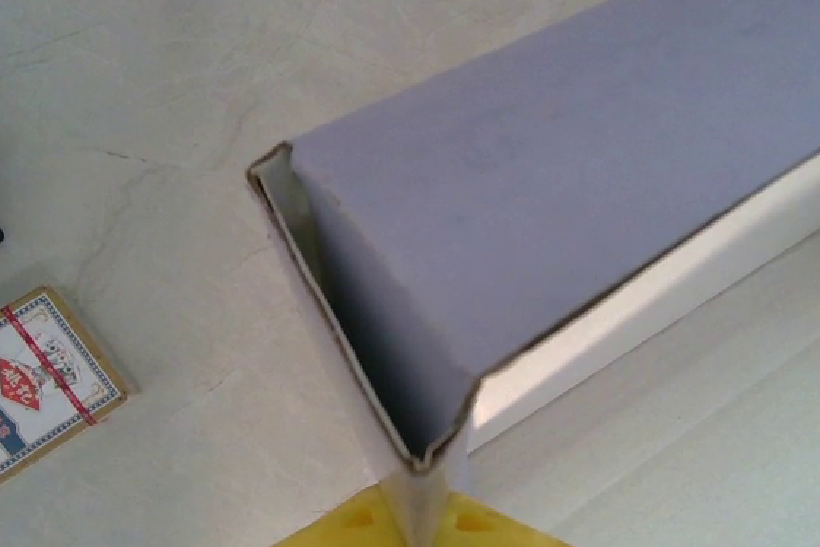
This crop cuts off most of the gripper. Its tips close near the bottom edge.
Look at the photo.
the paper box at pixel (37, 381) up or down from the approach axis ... Down.
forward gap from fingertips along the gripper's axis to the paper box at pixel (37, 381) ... 0.13m.
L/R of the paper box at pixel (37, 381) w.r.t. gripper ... Left.
